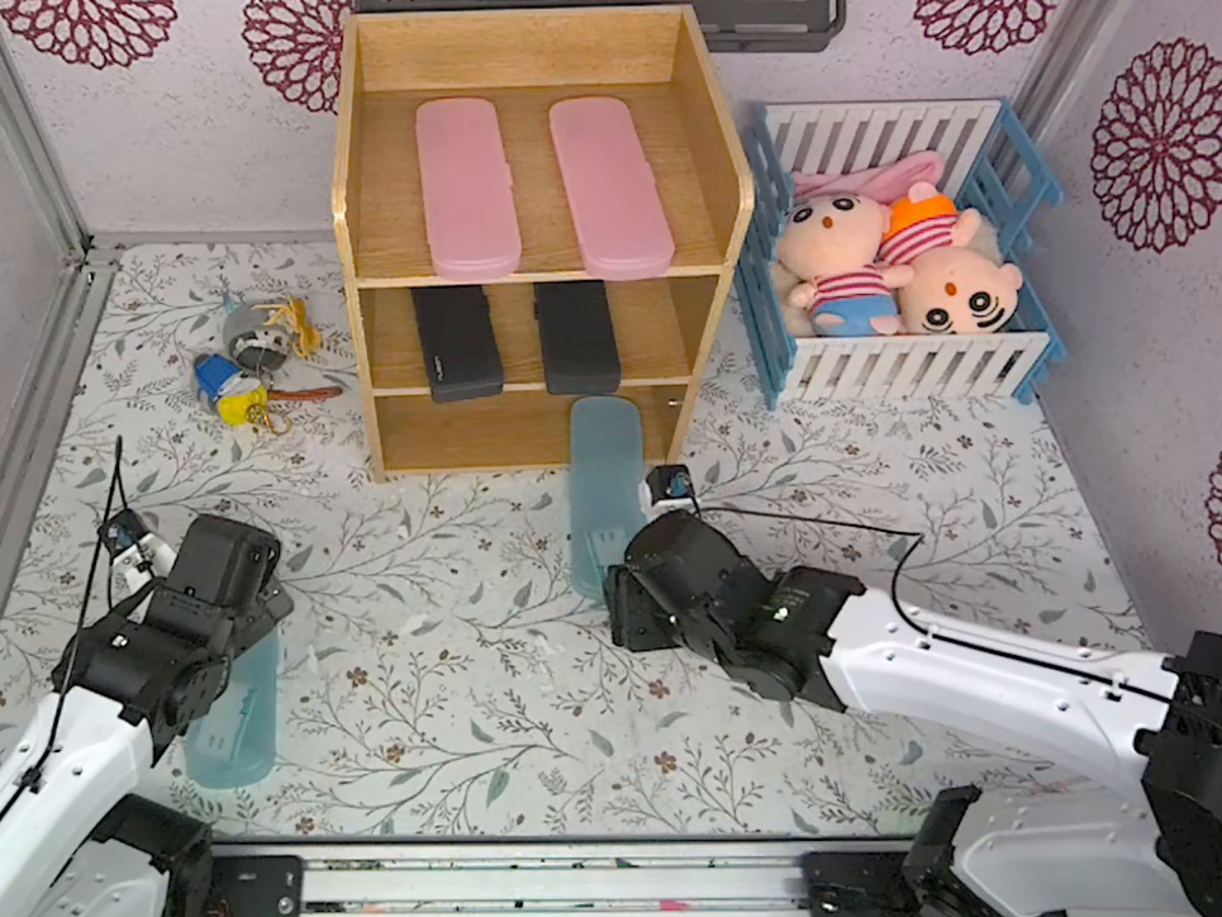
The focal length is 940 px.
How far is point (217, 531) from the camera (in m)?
0.643
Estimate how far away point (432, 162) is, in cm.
83.3
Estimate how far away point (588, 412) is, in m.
1.018
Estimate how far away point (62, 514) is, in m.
0.986
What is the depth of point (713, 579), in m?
0.652
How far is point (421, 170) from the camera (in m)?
0.825
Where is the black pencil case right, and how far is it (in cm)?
(581, 308), 92.5 cm
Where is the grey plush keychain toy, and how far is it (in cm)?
(256, 347), 105.5 cm
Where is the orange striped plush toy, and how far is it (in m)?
(947, 279), 1.010 m
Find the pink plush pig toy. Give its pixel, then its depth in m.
(831, 232), 1.035 m
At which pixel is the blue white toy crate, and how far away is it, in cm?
(998, 169), 115.4 cm
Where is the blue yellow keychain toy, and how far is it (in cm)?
(241, 399), 102.8 cm
